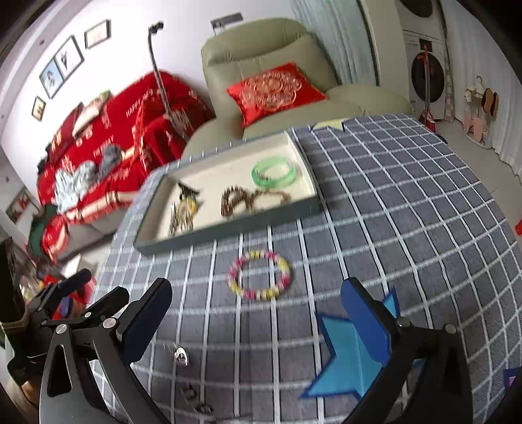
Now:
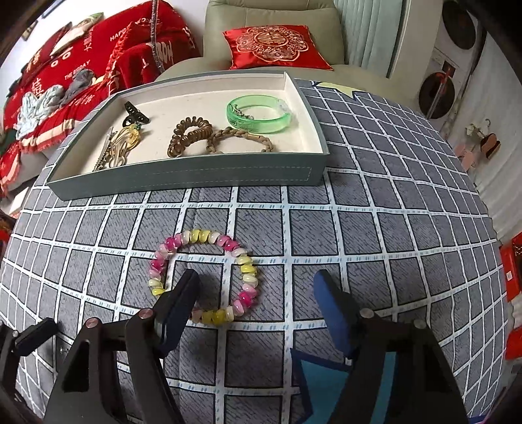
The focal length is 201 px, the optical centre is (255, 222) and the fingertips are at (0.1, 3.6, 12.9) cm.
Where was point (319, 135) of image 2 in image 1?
[312, 182]
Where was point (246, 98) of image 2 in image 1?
[263, 162]
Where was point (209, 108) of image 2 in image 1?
[239, 175]
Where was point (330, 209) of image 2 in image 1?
[329, 227]
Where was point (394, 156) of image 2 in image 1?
[377, 170]
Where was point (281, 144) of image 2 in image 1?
[292, 192]
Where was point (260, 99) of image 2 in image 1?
[272, 160]
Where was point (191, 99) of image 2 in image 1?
[224, 170]
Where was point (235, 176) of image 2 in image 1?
[268, 221]
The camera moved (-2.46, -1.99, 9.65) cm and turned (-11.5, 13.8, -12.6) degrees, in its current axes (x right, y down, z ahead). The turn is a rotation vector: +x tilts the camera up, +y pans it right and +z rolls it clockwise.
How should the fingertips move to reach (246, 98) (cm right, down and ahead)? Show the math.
Match in image 1: (263, 162)
Lens distortion: too large to triangulate
Depth ≈ 21.2 cm
Right of the camera ≈ -1.1 cm
Down from the camera ≈ -15.2 cm
From the fingertips = (right, down, depth) − fingertips = (-1.1, -15.2, 21.2) − (0.1, 3.6, 12.9) = (-1.2, -18.8, 8.3) cm
Would the fingertips close on that exact spot? no
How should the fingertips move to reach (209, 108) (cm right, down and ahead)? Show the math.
Match in image 1: (239, 175)
Lens distortion: too large to triangulate
Depth ≈ 22.5 cm
Right of the camera ≈ -6.0 cm
Down from the camera ≈ -14.7 cm
From the fingertips = (right, down, depth) − fingertips = (-6.0, -14.7, 22.5) − (0.1, 3.6, 12.9) = (-6.1, -18.3, 9.6) cm
Would the fingertips close on that exact spot? no
